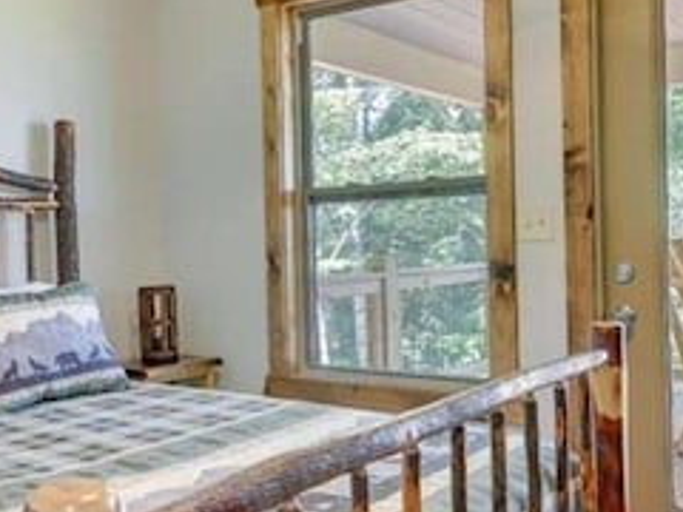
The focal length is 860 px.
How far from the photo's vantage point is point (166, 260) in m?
3.80

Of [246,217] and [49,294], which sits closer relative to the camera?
[49,294]

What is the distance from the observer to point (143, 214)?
12.3 ft

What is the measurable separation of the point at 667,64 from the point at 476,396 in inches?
61.2

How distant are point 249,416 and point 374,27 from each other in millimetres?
1655

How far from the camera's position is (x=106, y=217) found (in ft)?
11.8

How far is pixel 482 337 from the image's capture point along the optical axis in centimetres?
296

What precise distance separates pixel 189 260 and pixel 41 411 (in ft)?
4.36

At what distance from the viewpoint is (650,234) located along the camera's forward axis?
258 centimetres

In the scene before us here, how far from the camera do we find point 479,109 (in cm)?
294

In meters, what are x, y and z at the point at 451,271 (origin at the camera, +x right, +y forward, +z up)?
(0.39, 3.04, -0.06)

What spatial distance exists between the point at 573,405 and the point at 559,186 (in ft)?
3.15

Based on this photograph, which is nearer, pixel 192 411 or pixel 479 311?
pixel 192 411

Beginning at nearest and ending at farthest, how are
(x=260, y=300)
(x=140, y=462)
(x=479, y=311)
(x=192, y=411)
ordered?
(x=140, y=462)
(x=192, y=411)
(x=479, y=311)
(x=260, y=300)

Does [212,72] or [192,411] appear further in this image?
[212,72]

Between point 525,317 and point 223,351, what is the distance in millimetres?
1394

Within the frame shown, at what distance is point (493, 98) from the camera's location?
2810mm

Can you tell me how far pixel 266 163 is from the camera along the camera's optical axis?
3436 millimetres

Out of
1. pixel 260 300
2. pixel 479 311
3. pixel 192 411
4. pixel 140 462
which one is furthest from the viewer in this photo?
pixel 260 300

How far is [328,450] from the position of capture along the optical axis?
1099mm

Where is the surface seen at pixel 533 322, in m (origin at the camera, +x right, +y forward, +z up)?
(0.62, 2.77, -0.22)

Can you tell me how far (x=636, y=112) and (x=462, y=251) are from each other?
750 mm

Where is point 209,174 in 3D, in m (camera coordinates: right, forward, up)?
(-0.56, 3.64, 0.34)
